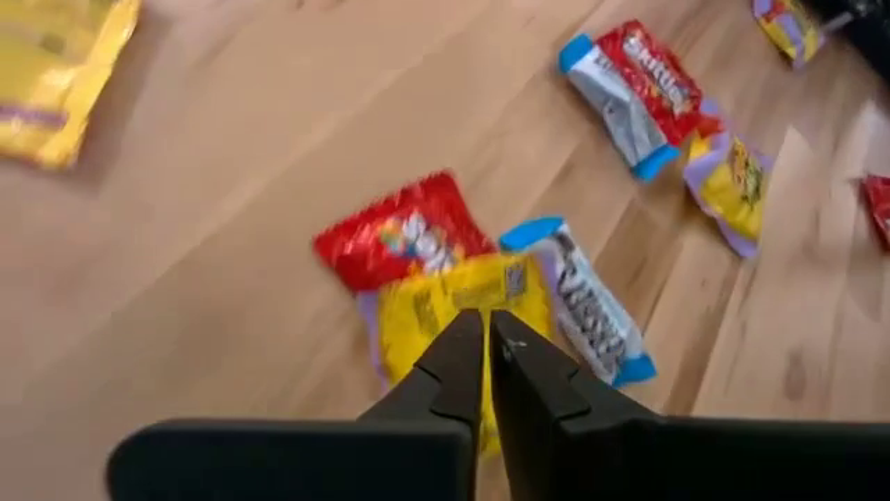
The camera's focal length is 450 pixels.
Operator: Which side of the yellow packet seen at (63, 35), left or right as the camera sees it, would you poke so that it slides closer to the red candy packet seen at (412, 235)?
Robot: Left.
Operator: If the picture were mirrored vertically, on which side of the red candy packet seen at (412, 235) would the yellow packet seen at (63, 35) show up, right or left?
Robot: Left.
